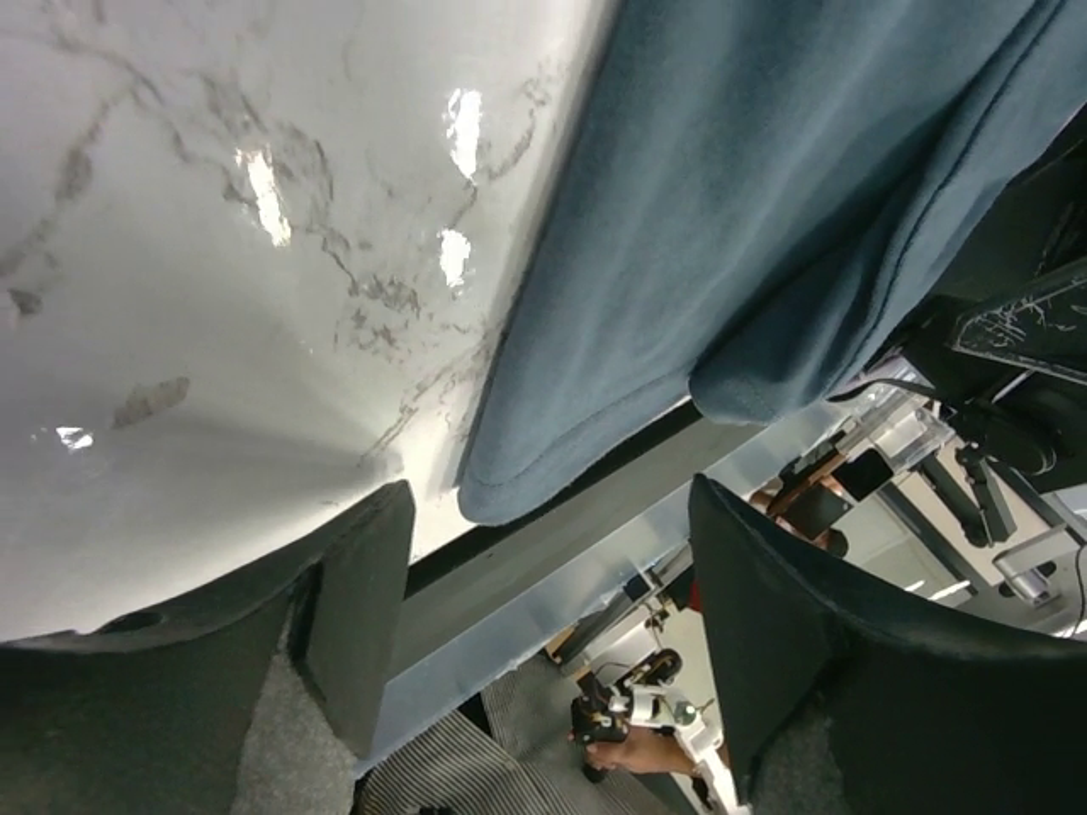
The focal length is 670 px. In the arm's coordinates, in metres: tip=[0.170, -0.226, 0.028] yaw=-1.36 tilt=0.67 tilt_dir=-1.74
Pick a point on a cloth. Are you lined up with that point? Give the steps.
Cloth: pixel (787, 162)
Where the gripper would land if it went straight down: (500, 434)
Error right in the image ≈ 0.057 m
Error up in the image ≈ 0.058 m
Image right, in the arm's axes = (cos(yaw), sin(yaw)) = (cos(-1.36), sin(-1.36)) = (0.209, -0.978)
Image up, in the arm's axes = (-sin(yaw), cos(yaw)) = (0.978, 0.209)
Move = error right × image right + error up × image up = 0.057 × (0.209, -0.978) + 0.058 × (0.978, 0.209) = (0.069, -0.044) m
Target = tip + move = (0.170, -0.226) + (0.069, -0.044) = (0.239, -0.270) m
Length of the move = √(0.069² + (-0.044)²) = 0.082 m
Lined up (within 0.02 m)? 0.082 ≥ 0.02, so no
